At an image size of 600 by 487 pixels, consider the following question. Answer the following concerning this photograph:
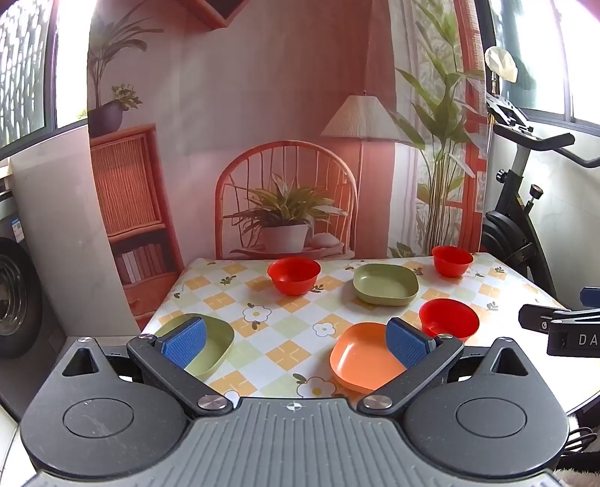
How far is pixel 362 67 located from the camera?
0.630 m

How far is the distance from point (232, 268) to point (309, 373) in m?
0.406

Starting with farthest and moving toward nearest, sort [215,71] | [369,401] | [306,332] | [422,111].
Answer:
1. [422,111]
2. [215,71]
3. [306,332]
4. [369,401]

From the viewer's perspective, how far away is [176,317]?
19.83 inches

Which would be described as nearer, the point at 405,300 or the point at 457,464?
the point at 457,464

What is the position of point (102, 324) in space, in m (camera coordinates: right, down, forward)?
(-0.965, 0.359, 1.142)

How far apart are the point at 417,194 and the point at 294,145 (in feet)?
1.390

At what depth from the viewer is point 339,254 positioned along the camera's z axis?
0.893 meters

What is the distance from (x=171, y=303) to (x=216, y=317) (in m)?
0.131

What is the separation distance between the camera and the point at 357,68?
0.631 meters

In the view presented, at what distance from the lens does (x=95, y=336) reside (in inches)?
45.83

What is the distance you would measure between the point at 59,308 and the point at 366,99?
1.633 metres

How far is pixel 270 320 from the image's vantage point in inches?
21.30

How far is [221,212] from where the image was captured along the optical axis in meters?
0.771

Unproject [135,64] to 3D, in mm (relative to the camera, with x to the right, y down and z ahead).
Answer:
(-413, -491, 520)

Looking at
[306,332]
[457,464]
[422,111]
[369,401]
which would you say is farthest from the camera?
[422,111]

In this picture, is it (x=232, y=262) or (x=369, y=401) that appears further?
(x=232, y=262)

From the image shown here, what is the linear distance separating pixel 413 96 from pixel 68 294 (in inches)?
65.22

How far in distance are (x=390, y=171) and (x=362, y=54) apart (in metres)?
0.361

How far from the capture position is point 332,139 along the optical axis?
0.716m

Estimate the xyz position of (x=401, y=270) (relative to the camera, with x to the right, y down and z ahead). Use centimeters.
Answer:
(25.7, 4.1, 63.8)

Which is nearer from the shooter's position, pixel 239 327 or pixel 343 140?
pixel 239 327

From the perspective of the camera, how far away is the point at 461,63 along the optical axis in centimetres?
64.4
